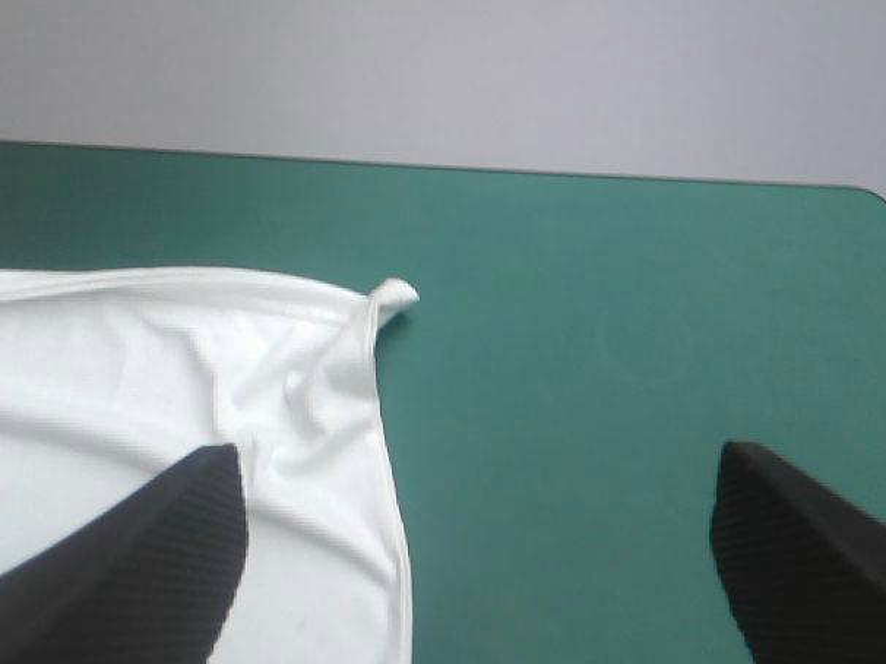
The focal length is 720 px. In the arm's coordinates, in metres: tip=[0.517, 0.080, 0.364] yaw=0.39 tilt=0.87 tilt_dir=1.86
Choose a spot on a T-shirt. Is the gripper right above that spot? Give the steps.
T-shirt: pixel (177, 411)
Going straight down, the gripper lands at: (397, 630)
Offset right in the image ≈ -0.126 m
Offset up in the image ≈ 0.104 m
Image right, in the arm's axes = (cos(yaw), sin(yaw)) = (cos(0.39), sin(0.39)) = (0.925, 0.380)
Image up, in the arm's axes = (-sin(yaw), cos(yaw)) = (-0.380, 0.925)
Move = offset right × image right + offset up × image up = -0.126 × (0.925, 0.380) + 0.104 × (-0.380, 0.925) = (-0.156, 0.048) m
Goal = tip + move = (0.517, 0.080) + (-0.156, 0.048) = (0.361, 0.128) m
Distance to move = √((-0.156)² + 0.048²) = 0.163 m
Lined up (within 0.02 m)? 0.163 ≥ 0.02, so no
